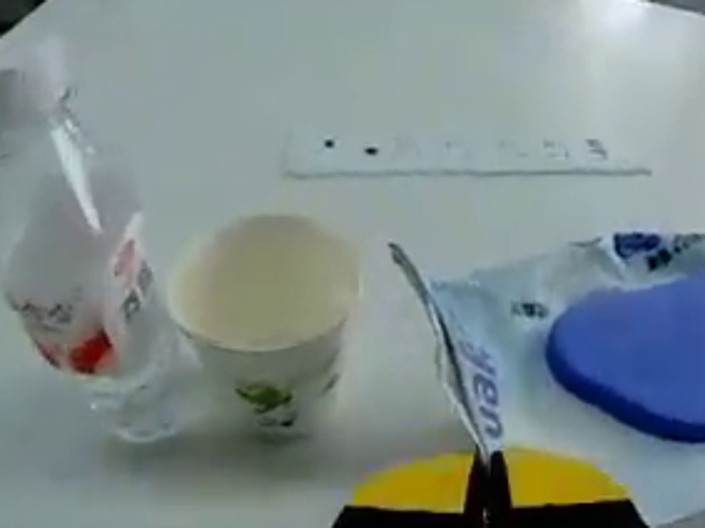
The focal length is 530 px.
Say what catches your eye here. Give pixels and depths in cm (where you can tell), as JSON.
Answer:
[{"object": "paper cup", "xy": [267, 315], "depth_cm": 19.8}, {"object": "water bottle", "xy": [63, 270]}, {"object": "long white strip", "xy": [462, 153], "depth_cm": 39.3}]

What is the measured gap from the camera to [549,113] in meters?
0.449

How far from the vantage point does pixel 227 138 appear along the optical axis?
399 mm

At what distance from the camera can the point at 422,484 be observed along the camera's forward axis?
9.7 cm

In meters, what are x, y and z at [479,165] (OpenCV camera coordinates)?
(0.094, -0.074, 0.383)

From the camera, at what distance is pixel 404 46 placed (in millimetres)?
536

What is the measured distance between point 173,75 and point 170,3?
241 mm

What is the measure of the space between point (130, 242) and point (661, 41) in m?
0.805

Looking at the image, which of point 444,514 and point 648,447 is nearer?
point 444,514

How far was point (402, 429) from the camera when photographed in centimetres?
23.5

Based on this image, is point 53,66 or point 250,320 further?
point 250,320

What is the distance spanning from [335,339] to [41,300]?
10.3cm

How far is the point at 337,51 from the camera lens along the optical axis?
521mm

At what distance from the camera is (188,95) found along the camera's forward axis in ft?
1.456

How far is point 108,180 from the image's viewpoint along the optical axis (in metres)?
0.156

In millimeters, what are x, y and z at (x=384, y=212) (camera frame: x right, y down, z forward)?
(21, -33, 342)

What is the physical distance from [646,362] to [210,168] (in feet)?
1.029

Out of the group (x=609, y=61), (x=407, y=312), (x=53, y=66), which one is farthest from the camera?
(x=609, y=61)
